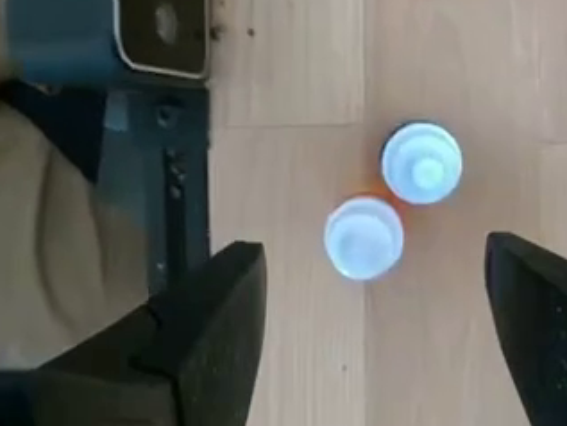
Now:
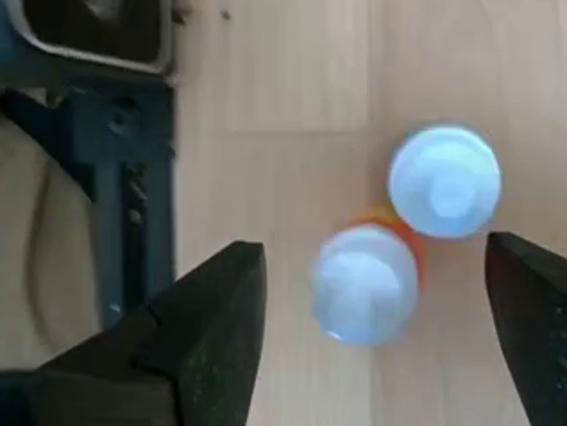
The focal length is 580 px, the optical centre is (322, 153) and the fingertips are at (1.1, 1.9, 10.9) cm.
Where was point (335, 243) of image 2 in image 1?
[340, 210]
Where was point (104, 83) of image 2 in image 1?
[158, 87]
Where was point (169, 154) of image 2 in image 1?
[206, 143]
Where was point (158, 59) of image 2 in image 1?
[203, 70]
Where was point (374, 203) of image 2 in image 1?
[370, 179]
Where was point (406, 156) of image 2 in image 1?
[394, 145]
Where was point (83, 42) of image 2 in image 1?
[155, 60]
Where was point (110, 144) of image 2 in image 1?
[155, 135]
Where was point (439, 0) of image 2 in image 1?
[419, 24]
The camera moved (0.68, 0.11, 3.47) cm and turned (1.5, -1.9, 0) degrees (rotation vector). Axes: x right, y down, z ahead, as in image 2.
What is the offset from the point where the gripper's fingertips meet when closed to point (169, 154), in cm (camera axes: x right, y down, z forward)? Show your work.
Same point in image 1: (206, 143)
Lens distortion: small
Corrected for the turn = (206, 143) rotated by (-1.5, 1.9, 0) degrees = (226, 158)
Parallax in x = 226 - 169 = 57 px
Pixels from centre = 226 - 322 = -96 px
Depth = (focal length · move right - pixels from centre · move ahead) / parallax = (580 · 0.68 - (-96) · 3.47) / 57 = (394.4 - (-333.12)) / 57 = 727.52 / 57 = 12.8 cm
Right of the camera = (x - centre x) · depth / focal length = (169 - 322) · 12.8 / 580 = -3.4 cm
Down from the camera = (y - centre y) · depth / focal length = (154 - 153) · 12.8 / 580 = 0.0 cm
Offset = (right, down, depth) - fingertips = (-3.4, 0.0, 12.8) - (1.1, 1.9, 10.9) = (-4.5, -1.9, 1.9) cm
Between the fingers? no
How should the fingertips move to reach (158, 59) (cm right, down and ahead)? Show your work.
Same point in image 1: (203, 70)
Lens distortion: small
Corrected for the turn = (203, 70) rotated by (-1.5, 1.9, 0) degrees = (223, 86)
Parallax in x = 223 - 158 = 65 px
Pixels from centre = 223 - 322 = -99 px
Depth = (focal length · move right - pixels from centre · move ahead) / parallax = (580 · 0.68 - (-99) · 3.47) / 65 = (394.4 - (-343.53)) / 65 = 737.93 / 65 = 11.4 cm
Right of the camera = (x - centre x) · depth / focal length = (158 - 322) · 11.4 / 580 = -3.2 cm
Down from the camera = (y - centre y) · depth / focal length = (59 - 153) · 11.4 / 580 = -1.8 cm
Offset = (right, down, depth) - fingertips = (-3.2, -1.8, 11.4) - (1.1, 1.9, 10.9) = (-4.3, -3.7, 0.5) cm
Between the fingers? no
